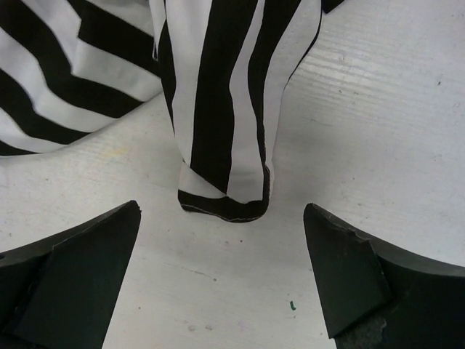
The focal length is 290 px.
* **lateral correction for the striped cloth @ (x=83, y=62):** left
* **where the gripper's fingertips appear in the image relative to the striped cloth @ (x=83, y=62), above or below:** below
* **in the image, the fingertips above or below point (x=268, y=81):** below
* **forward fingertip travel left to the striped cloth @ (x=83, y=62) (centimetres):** 9.6
